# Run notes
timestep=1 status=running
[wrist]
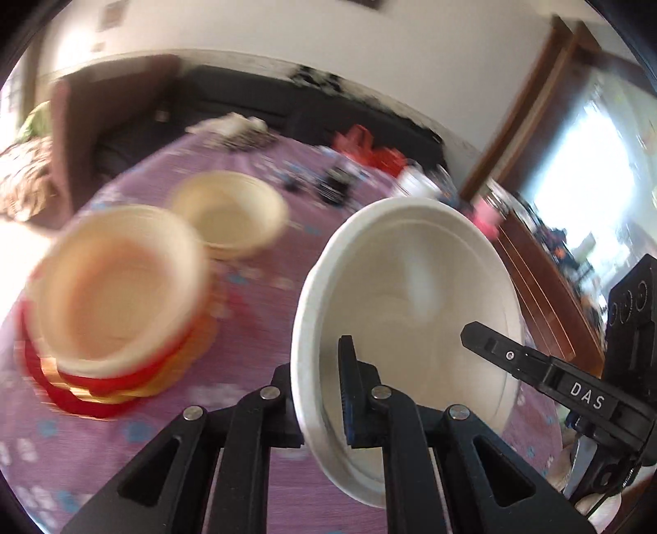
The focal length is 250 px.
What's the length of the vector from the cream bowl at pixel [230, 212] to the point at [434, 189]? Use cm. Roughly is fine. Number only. 39
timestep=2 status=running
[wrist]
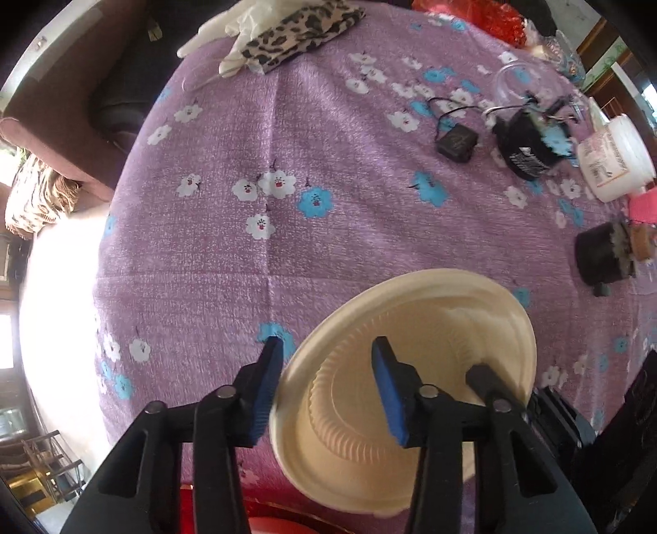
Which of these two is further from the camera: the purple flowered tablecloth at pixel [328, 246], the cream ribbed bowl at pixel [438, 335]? purple flowered tablecloth
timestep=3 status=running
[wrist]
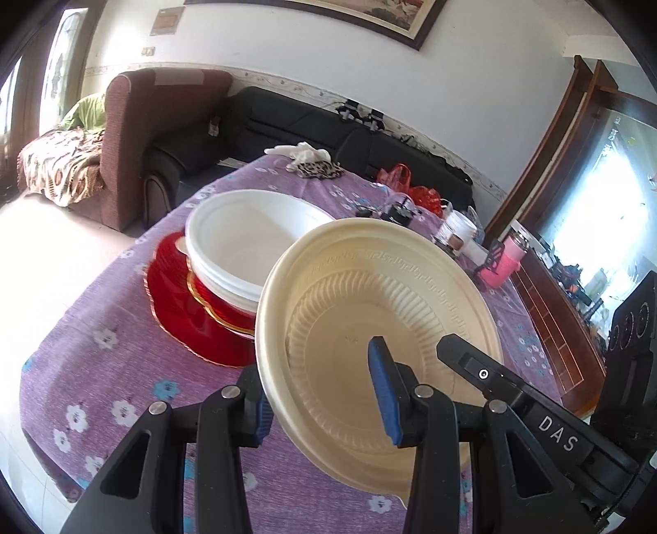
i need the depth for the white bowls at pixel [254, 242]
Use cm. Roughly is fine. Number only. 25
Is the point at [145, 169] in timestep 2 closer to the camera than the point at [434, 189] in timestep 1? yep
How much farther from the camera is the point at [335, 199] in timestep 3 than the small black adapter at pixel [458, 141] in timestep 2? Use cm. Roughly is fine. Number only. 43
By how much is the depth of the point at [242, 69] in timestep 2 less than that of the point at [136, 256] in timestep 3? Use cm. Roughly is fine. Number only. 6
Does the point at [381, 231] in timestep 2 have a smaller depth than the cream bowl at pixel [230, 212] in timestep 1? yep
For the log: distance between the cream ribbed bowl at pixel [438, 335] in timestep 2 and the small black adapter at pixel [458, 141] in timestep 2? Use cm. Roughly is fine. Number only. 14
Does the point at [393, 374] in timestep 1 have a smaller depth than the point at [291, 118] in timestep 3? yep
